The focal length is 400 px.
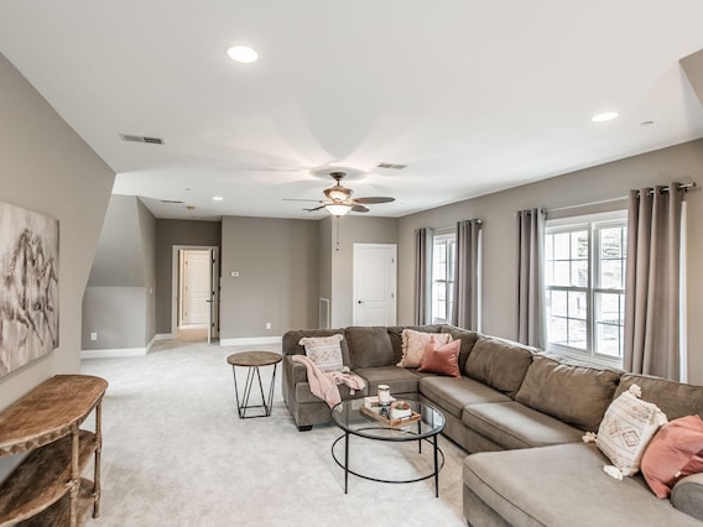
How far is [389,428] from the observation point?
128 inches

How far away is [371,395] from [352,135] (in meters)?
2.48

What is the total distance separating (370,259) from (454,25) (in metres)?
6.27

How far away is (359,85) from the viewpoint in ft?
7.63

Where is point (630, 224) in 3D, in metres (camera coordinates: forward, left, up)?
(3.62, -2.46, 0.34)

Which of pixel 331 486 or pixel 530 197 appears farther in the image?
pixel 530 197

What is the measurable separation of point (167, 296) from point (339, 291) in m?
3.78

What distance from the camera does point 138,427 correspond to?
3.92 m

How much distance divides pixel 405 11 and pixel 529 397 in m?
2.96

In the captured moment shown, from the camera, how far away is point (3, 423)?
187 centimetres

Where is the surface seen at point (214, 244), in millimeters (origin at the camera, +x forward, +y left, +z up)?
(8810, 3015, 423)

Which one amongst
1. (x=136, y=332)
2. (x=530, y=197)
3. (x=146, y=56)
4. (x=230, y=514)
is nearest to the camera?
(x=146, y=56)

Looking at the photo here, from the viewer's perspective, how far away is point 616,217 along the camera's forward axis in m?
3.94

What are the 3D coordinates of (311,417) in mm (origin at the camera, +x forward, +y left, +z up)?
(3841, 386, -1469)

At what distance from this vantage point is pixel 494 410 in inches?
126

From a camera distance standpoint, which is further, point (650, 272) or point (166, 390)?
point (166, 390)

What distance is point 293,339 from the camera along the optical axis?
14.6 feet

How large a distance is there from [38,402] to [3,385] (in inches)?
8.1

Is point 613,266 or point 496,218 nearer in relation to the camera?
point 613,266

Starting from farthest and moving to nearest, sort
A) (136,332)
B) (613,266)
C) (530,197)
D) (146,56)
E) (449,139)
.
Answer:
(136,332), (530,197), (613,266), (449,139), (146,56)

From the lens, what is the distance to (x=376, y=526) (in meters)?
2.44

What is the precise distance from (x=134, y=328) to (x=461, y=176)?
6.01 metres

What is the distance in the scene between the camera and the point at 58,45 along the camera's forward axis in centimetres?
189
